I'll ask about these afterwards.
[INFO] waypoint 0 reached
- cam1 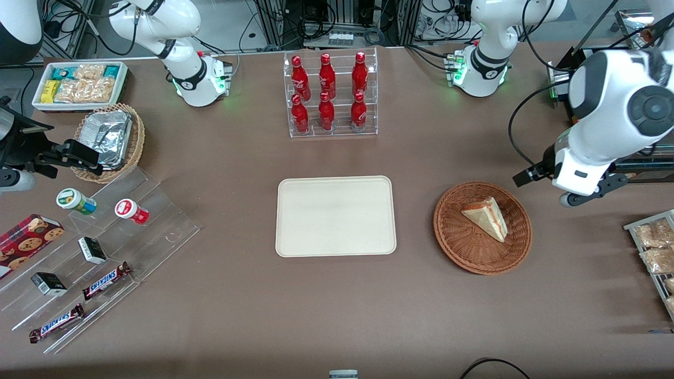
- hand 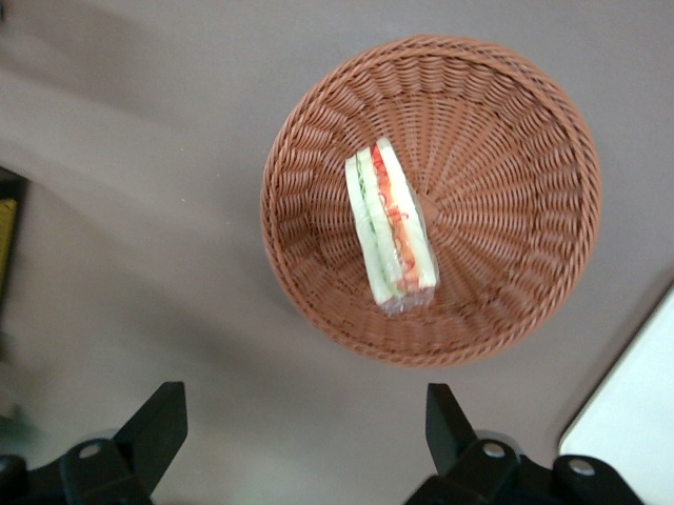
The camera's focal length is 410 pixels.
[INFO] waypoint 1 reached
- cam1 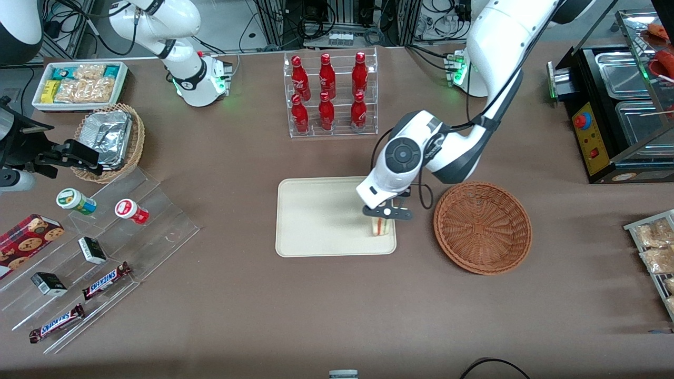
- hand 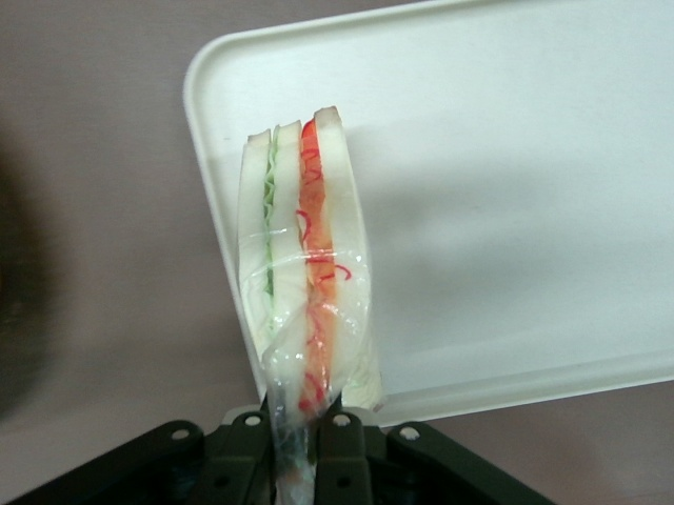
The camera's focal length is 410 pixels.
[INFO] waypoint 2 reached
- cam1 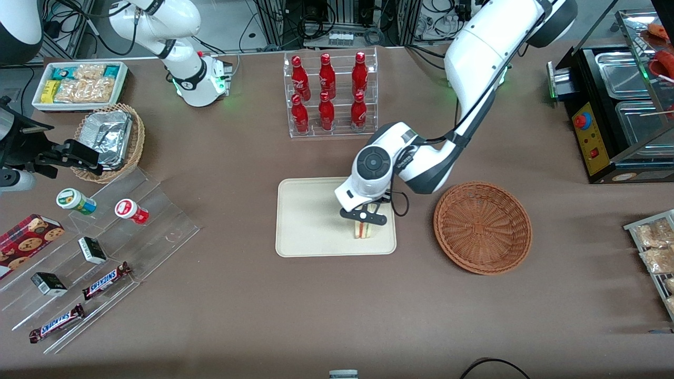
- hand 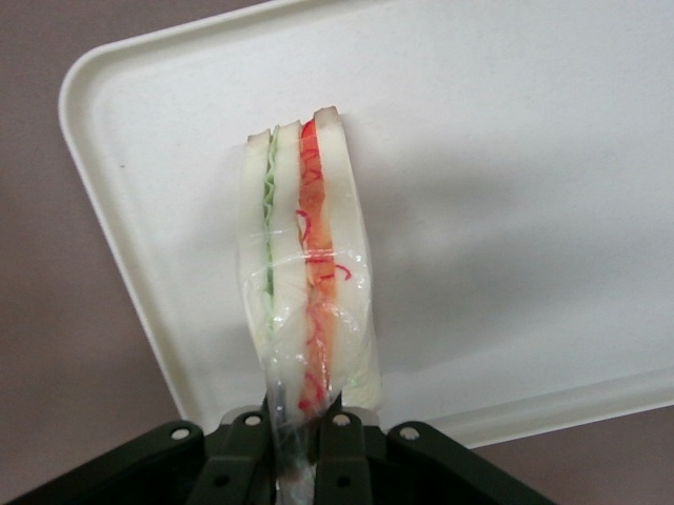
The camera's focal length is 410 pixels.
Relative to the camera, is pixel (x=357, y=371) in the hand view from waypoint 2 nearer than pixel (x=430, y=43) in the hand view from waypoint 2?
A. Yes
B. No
A
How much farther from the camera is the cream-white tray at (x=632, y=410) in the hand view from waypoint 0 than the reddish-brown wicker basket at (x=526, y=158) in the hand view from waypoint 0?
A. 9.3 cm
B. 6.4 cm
B
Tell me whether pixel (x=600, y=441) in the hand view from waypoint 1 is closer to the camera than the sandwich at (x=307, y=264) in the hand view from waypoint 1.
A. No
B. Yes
A
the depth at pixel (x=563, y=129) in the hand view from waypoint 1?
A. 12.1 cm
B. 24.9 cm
B
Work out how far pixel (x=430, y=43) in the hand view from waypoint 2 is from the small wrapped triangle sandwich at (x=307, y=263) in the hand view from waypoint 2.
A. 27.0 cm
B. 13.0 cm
B
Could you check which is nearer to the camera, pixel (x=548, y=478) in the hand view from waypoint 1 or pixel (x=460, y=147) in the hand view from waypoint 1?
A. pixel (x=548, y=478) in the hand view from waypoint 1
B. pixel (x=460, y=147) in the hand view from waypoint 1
B
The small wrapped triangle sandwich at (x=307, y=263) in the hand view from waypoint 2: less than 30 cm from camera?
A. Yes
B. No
A
